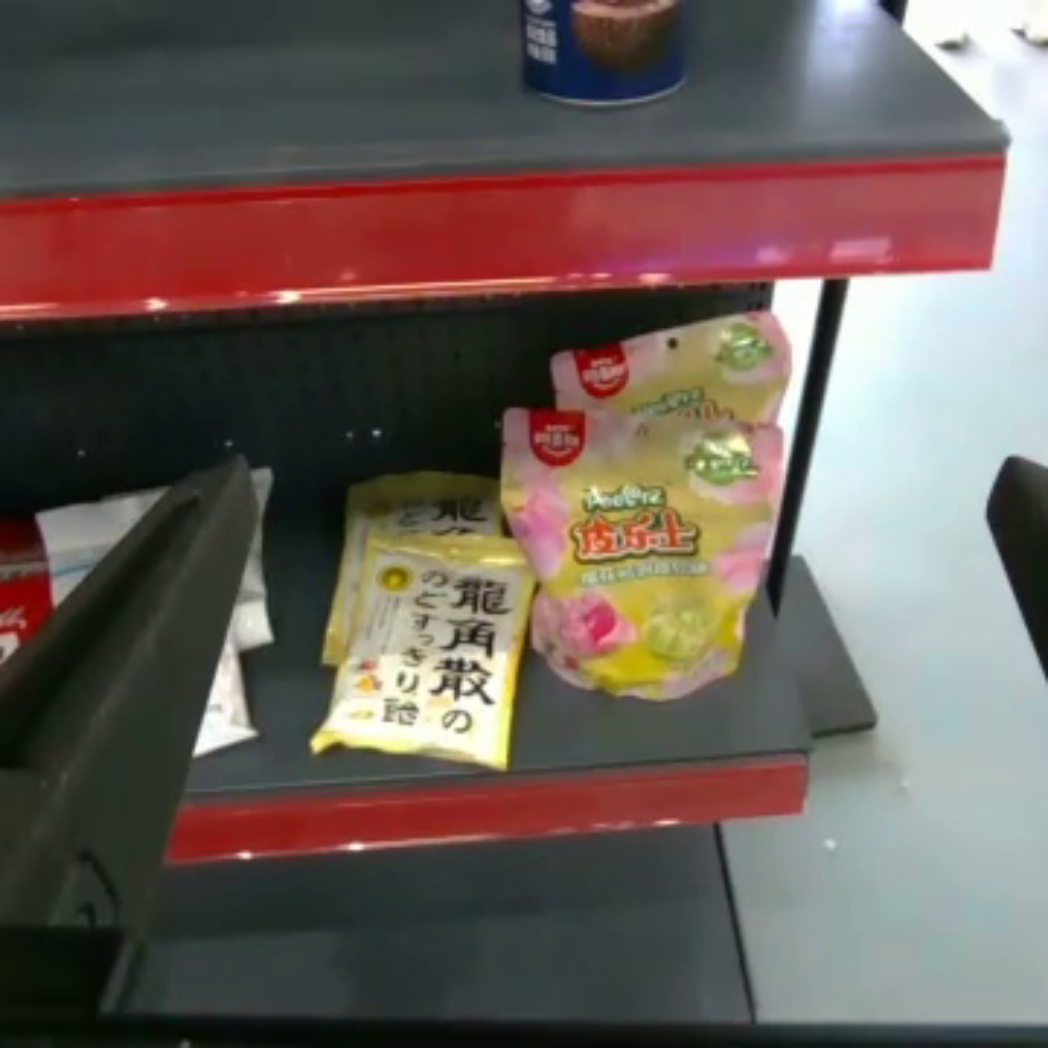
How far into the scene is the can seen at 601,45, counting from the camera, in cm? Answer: 34.4 centimeters.
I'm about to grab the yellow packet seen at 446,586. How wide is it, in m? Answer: 0.117 meters.
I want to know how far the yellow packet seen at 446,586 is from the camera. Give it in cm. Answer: 70.9 centimeters.
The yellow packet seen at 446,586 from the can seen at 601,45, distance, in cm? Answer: 43.6 centimeters.
